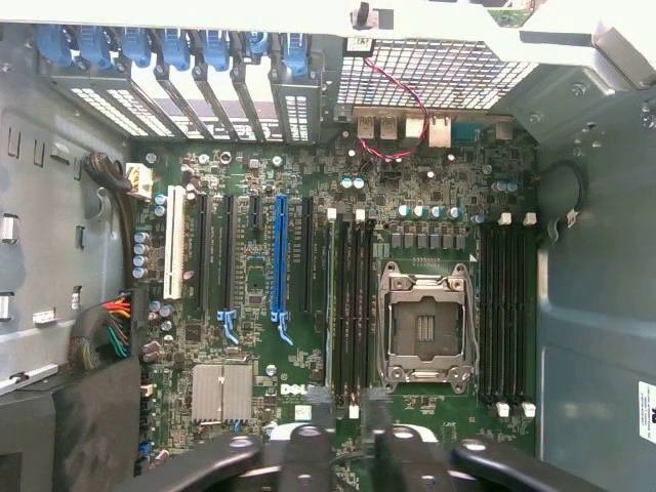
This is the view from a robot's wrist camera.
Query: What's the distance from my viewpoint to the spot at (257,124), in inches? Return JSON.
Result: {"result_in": 11.1}
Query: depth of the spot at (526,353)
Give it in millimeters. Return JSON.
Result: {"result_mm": 325}
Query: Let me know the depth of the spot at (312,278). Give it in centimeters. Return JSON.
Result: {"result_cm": 32.1}
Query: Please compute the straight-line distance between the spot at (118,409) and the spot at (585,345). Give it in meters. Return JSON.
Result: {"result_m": 0.313}
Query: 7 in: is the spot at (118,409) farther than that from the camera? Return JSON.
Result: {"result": true}
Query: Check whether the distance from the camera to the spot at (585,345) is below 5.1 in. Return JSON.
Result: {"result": false}
